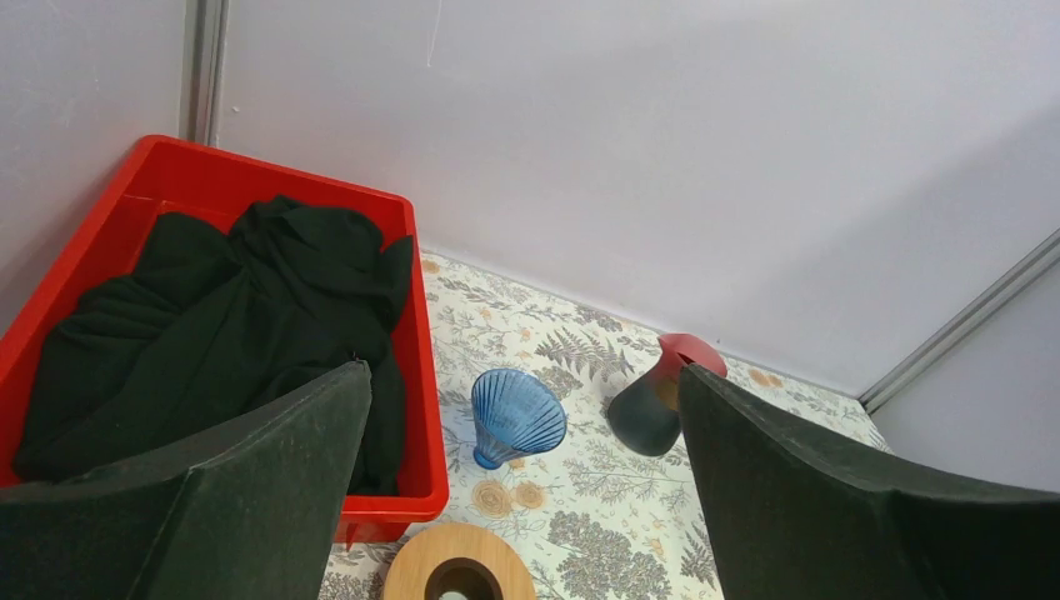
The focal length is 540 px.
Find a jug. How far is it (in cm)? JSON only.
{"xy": [641, 411], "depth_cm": 61.8}
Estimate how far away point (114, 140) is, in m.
0.502
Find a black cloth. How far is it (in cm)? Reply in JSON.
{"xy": [244, 309], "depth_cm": 43.4}
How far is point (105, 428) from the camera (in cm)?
34.1
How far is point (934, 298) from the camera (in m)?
0.885
